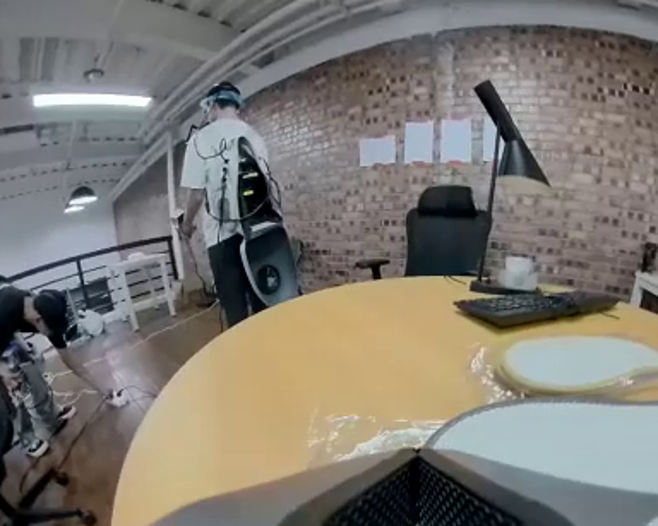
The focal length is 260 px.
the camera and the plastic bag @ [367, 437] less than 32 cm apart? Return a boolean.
true
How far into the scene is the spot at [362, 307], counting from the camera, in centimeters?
50.9 cm
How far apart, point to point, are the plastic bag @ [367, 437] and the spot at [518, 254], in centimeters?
173.8 cm
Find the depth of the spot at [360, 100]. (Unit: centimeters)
204.9 cm
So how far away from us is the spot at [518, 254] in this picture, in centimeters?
141.3 cm
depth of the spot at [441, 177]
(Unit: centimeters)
170.8 cm
